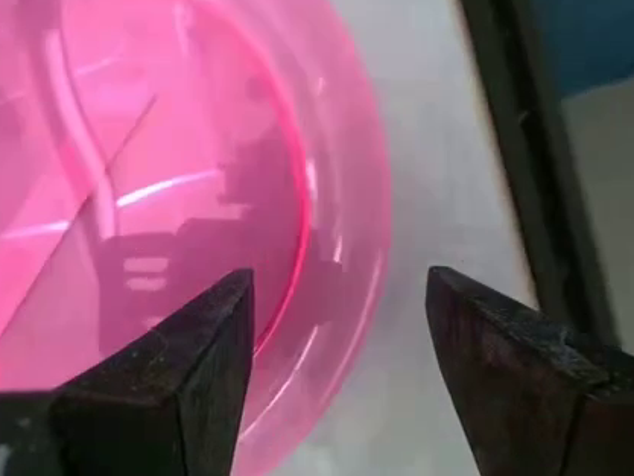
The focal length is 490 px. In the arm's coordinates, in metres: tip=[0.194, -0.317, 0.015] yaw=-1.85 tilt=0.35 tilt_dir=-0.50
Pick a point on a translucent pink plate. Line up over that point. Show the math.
Translucent pink plate: pixel (99, 142)
Spot straight below the gripper: (335, 288)
Error right in the picture ≈ -0.057 m
Error up in the picture ≈ 0.035 m
Picture right, in the arm's axes = (cos(yaw), sin(yaw)) = (cos(-1.85), sin(-1.85)) = (-0.276, -0.961)
Picture up, in the arm's axes = (-sin(yaw), cos(yaw)) = (0.961, -0.276)
Move = error right × picture right + error up × picture up = -0.057 × (-0.276, -0.961) + 0.035 × (0.961, -0.276) = (0.049, 0.045) m
New position = tip + move = (0.194, -0.317) + (0.049, 0.045) = (0.243, -0.272) m
Distance to move = √(0.049² + 0.045²) = 0.067 m
Lined up before the move (within 0.02 m)? 0.067 ≥ 0.02, so no
